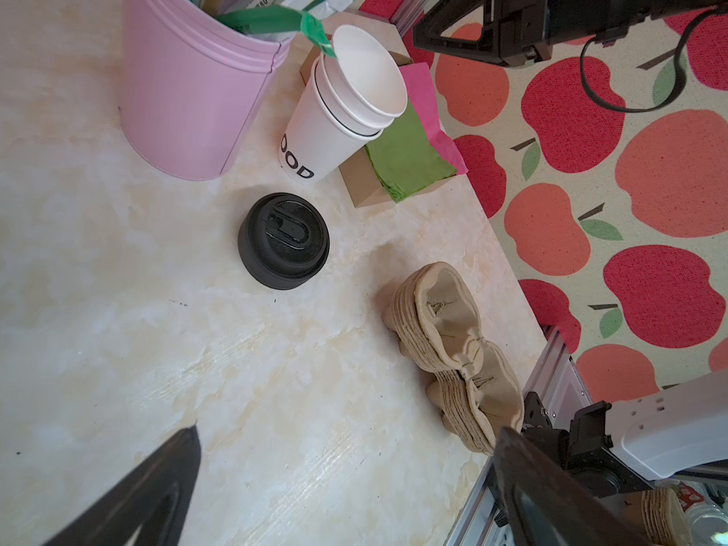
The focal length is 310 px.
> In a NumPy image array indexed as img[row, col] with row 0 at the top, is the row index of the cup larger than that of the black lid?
No.
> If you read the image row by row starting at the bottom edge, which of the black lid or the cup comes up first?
The black lid.
